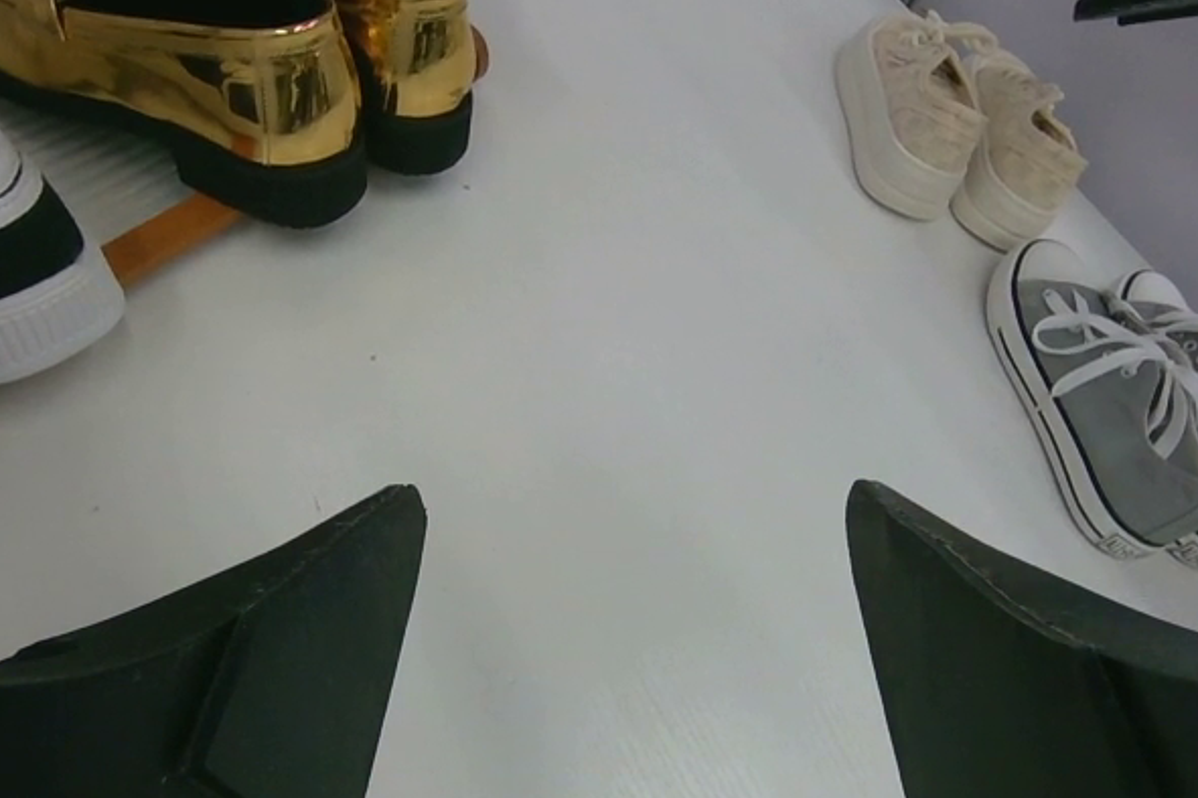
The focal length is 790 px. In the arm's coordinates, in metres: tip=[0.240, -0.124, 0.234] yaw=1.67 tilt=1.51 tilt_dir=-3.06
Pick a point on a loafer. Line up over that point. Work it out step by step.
Loafer: pixel (110, 25)
Where the gripper would land: (467, 758)
Offset right in the image ≈ -0.207 m
Offset up in the image ≈ 0.264 m
Image right, in the arm's axes = (cos(yaw), sin(yaw)) = (cos(1.67), sin(1.67)) = (-0.099, 0.995)
Image up, in the arm's axes = (-sin(yaw), cos(yaw)) = (-0.995, -0.099)
Move = offset right × image right + offset up × image up = -0.207 × (-0.099, 0.995) + 0.264 × (-0.995, -0.099) = (-0.242, -0.232) m
Goal = tip + move = (0.240, -0.124) + (-0.242, -0.232) = (-0.002, -0.356) m
Length of the move = √((-0.242)² + (-0.232)²) = 0.335 m
Lined up before moving (within 0.02 m)? 0.335 ≥ 0.02, so no
